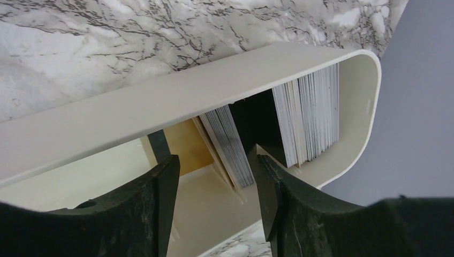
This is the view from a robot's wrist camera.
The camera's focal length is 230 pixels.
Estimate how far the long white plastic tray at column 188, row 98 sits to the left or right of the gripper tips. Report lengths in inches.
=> Left: 0.6 in.
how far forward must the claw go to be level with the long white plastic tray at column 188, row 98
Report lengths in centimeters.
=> Approx. 1.0 cm.
